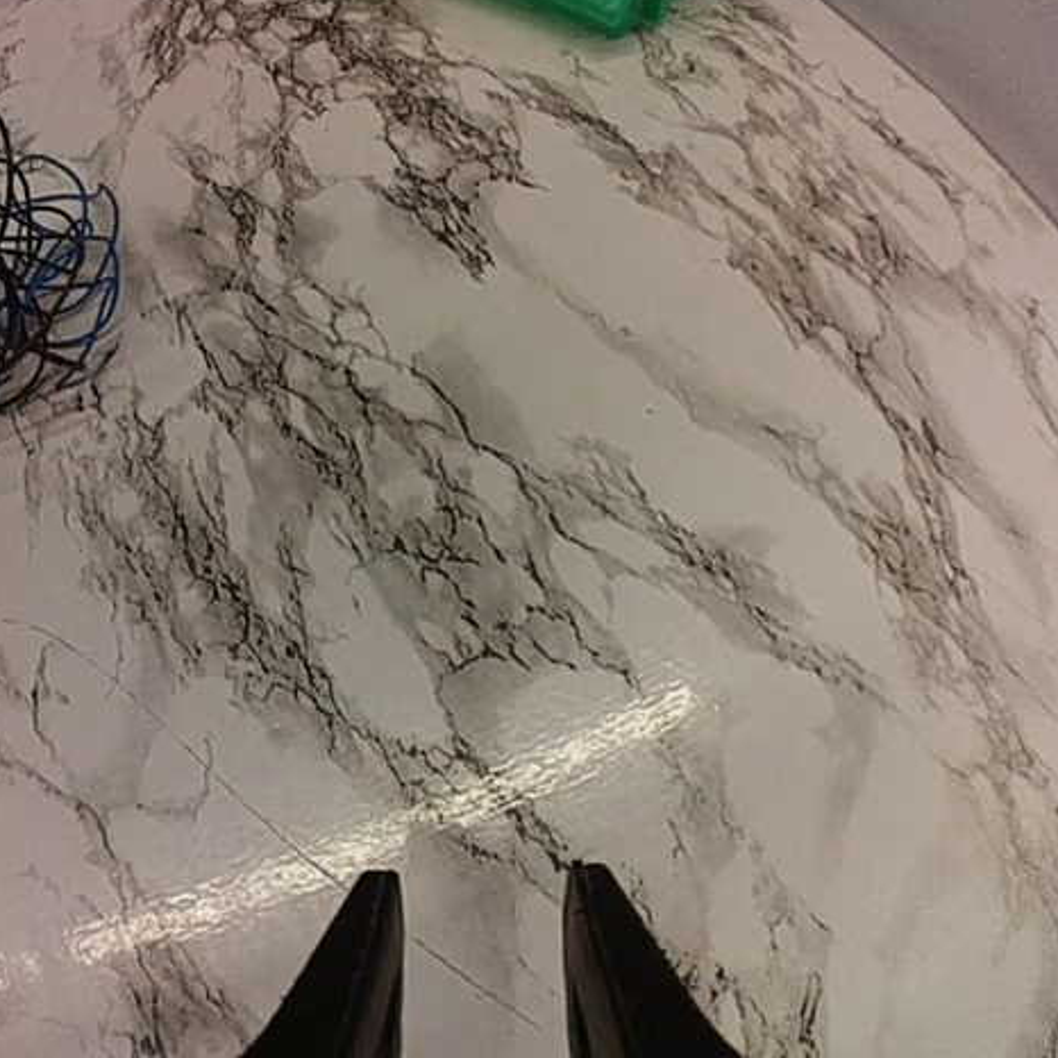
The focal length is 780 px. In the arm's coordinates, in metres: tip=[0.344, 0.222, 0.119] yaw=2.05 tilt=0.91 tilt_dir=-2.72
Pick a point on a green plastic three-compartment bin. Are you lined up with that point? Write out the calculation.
Green plastic three-compartment bin: pixel (616, 1)
Going straight down, the gripper lands at: (454, 884)
Offset right in the picture: about 0.073 m
Offset up in the picture: about 0.358 m
Picture right, in the arm's axes = (cos(yaw), sin(yaw)) = (cos(2.05), sin(2.05)) = (-0.461, 0.887)
Picture up, in the arm's axes = (-sin(yaw), cos(yaw)) = (-0.887, -0.461)
Move = offset right * picture right + offset up * picture up = 0.073 * (-0.461, 0.887) + 0.358 * (-0.887, -0.461) = (-0.351, -0.100) m
Goal = tip + move = (0.344, 0.222) + (-0.351, -0.100) = (-0.007, 0.122) m
Length of the move = sqrt((-0.351)^2 + (-0.100)^2) = 0.365 m
Lined up (within 0.02 m)? 0.365 >= 0.02, so no
